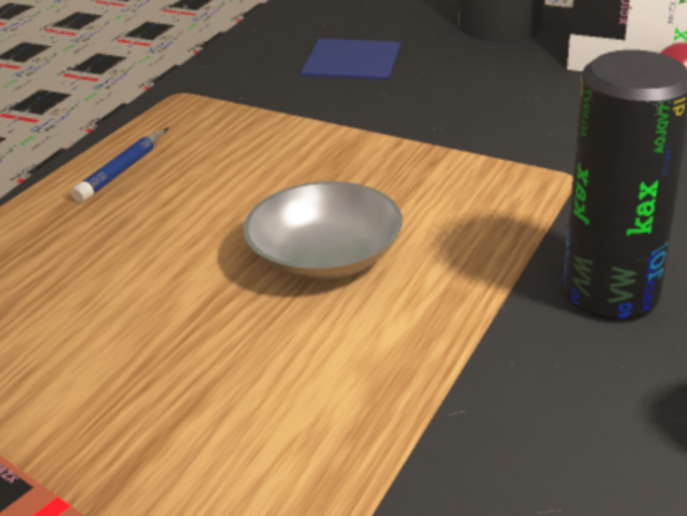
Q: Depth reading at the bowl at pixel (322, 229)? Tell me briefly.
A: Maybe 0.577 meters.
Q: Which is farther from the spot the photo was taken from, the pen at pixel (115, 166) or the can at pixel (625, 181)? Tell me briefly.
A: The pen, I'd say.
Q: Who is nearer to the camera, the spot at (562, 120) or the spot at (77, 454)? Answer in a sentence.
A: The spot at (77, 454) is the nearer one.
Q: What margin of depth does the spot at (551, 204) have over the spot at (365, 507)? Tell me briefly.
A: Just about 0.185 meters.
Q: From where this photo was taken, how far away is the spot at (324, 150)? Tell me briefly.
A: Approximately 0.666 meters.
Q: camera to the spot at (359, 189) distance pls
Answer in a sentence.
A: The spot at (359, 189) sits about 0.577 meters away.
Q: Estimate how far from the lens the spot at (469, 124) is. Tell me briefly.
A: 0.687 meters or so.
